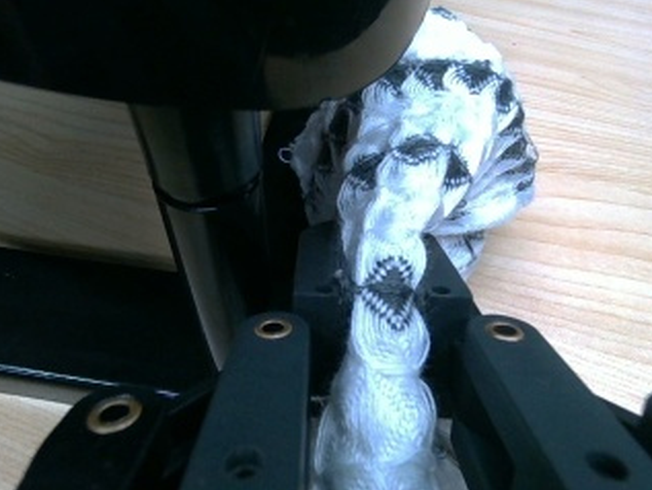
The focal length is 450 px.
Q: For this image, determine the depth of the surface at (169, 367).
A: Estimated at 10.9 centimetres.
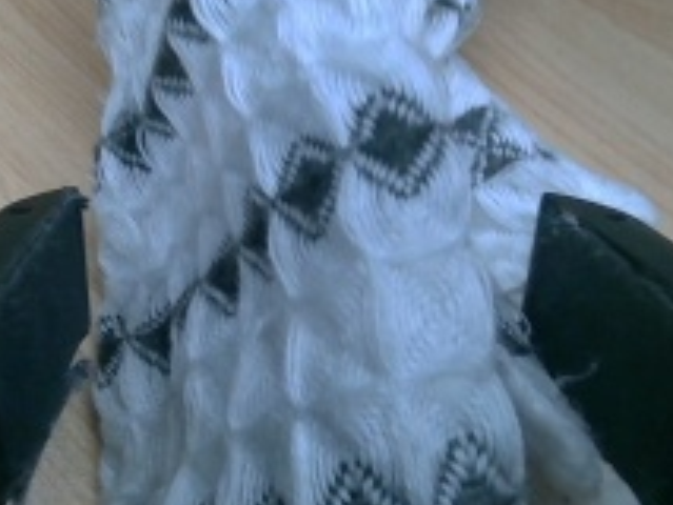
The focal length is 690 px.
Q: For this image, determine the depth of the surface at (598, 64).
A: Estimated at 14.8 centimetres.
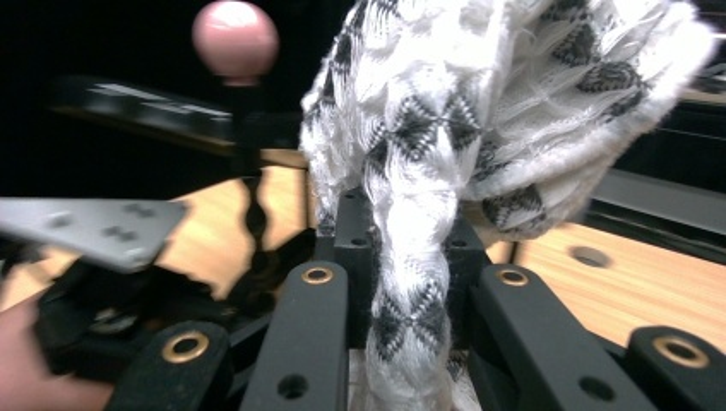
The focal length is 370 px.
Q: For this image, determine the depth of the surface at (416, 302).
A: Estimated at 7.3 centimetres.
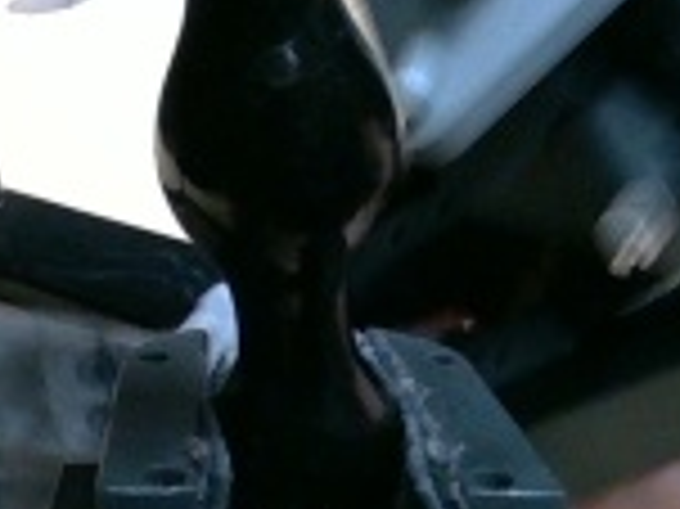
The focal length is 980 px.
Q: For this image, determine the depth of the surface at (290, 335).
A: Estimated at 8.5 centimetres.
